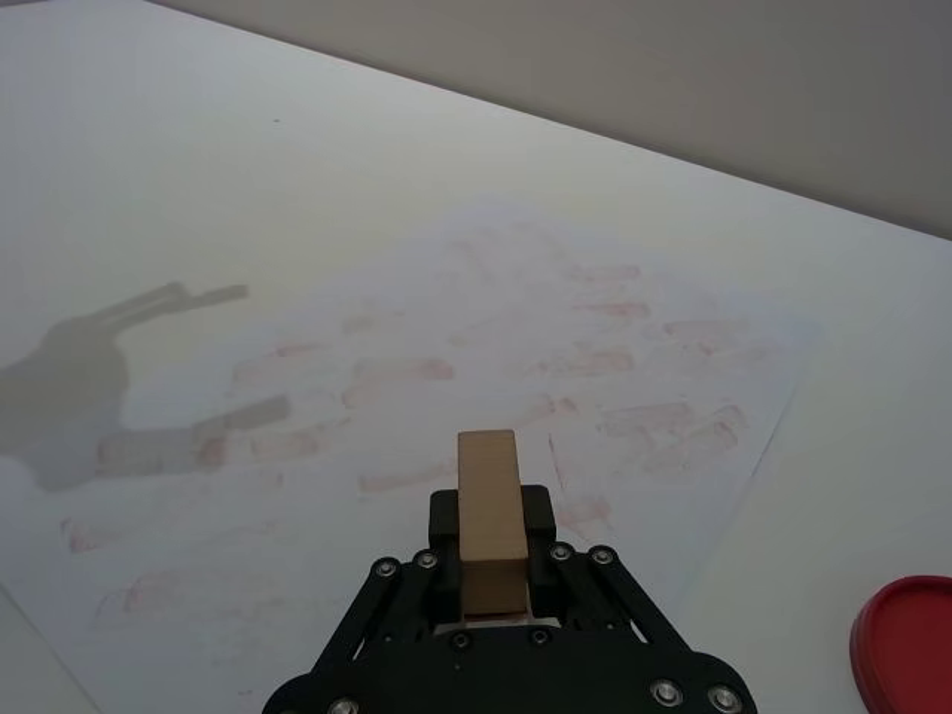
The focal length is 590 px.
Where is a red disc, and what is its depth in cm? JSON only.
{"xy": [900, 640], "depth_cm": 16.4}
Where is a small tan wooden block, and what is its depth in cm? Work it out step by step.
Pixel: (494, 549)
Opposite edges: (490, 432), (495, 613)
Apparent size = √((495 − 490)² + (613 − 432)²) = 181 px
True size ≈ 5.1 cm
Distance from the camera = focal length × true size ÷ apparent size = 590 × 5.1 ÷ 181 = 16.6 cm
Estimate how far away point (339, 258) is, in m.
0.305
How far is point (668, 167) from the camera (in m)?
0.390
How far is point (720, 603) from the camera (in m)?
0.176
